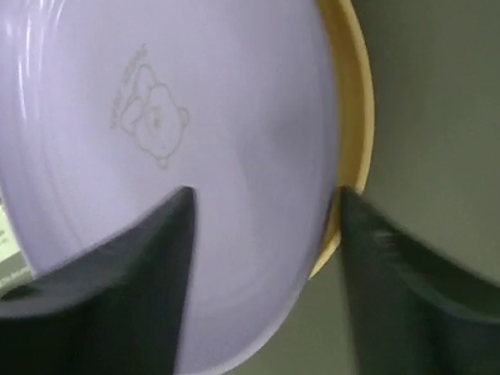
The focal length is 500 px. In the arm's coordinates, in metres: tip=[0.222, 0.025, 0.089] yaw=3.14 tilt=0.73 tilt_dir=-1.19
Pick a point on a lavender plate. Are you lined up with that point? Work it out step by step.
Lavender plate: at (159, 59)
Where the gripper would land if lowered straight down: (291, 171)
Offset right in the picture ≈ -0.058 m
Offset up in the picture ≈ 0.037 m
Picture right, in the arm's axes = (cos(yaw), sin(yaw)) = (cos(3.14), sin(3.14)) = (-1.000, 0.002)
Picture up, in the arm's axes = (-sin(yaw), cos(yaw)) = (-0.002, -1.000)
Move = offset right × picture right + offset up × picture up = -0.058 × (-1.000, 0.002) + 0.037 × (-0.002, -1.000) = (0.058, -0.037) m
Target = tip + move = (0.222, 0.025) + (0.058, -0.037) = (0.280, -0.012) m
Length of the move = √(0.058² + (-0.037)²) = 0.069 m
Lined up (within 0.02 m)? 0.069 ≥ 0.02, so no
